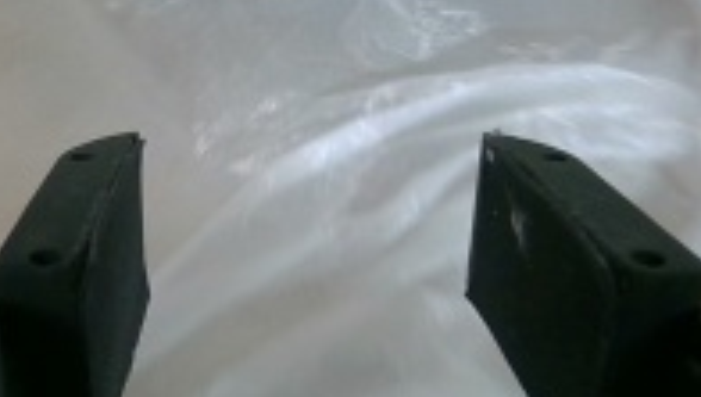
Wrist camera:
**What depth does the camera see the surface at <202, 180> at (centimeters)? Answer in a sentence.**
In this image, the depth of the surface at <202, 180> is roughly 31.7 centimeters.

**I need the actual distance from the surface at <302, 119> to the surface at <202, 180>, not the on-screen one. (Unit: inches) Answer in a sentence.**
In the real scene, the surface at <302, 119> and the surface at <202, 180> are separated by 1.9 inches, point to point.

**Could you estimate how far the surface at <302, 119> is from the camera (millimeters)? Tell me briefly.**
The surface at <302, 119> is at a depth of 323 millimeters.

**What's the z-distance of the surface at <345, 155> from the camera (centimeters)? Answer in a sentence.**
Seen from the camera, the surface at <345, 155> lies at a depth of 32.2 centimeters.

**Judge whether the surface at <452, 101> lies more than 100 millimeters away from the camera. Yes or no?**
yes

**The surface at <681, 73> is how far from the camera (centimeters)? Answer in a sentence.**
The range from the camera to the surface at <681, 73> is 34.1 centimeters.

